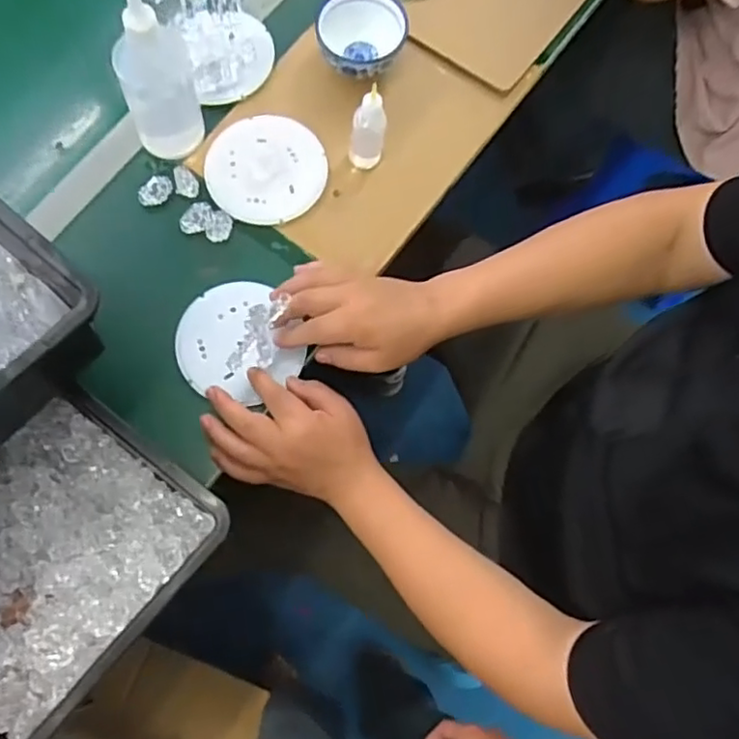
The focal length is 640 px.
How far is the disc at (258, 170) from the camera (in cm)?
71.2
